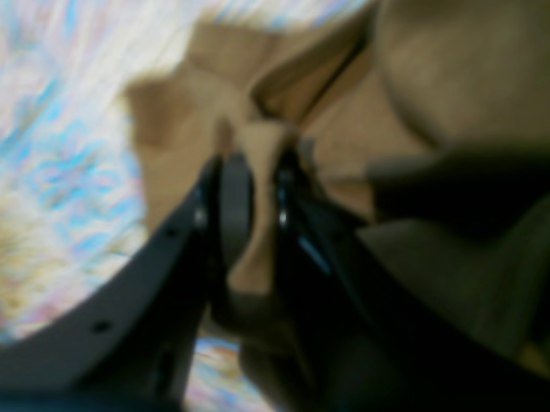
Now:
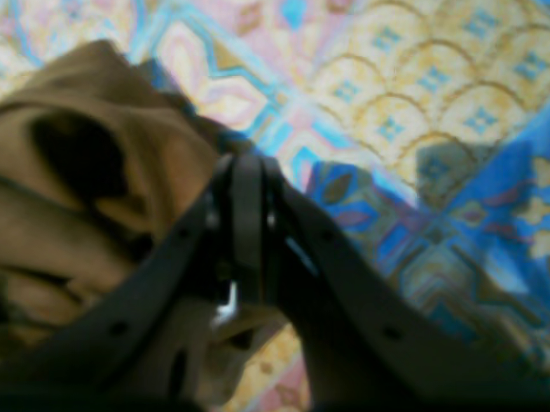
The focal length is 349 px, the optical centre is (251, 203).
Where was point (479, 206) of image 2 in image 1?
out of view
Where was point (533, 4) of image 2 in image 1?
out of view
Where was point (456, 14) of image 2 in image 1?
out of view
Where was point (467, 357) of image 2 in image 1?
on the gripper
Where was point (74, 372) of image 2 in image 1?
on the gripper
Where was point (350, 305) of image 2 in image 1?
on the gripper
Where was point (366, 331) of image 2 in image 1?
on the gripper
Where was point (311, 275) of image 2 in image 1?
on the gripper
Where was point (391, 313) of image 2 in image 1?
on the gripper
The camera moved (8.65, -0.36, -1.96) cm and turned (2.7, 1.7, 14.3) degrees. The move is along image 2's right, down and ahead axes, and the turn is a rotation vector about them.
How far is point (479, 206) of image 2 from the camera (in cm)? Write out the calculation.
Same point in image 1: out of view, so can't triangulate
Depth by eye ≈ 17.1 cm
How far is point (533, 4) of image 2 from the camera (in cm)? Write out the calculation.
Same point in image 1: out of view, so can't triangulate
Depth by eye ≈ 14.9 cm
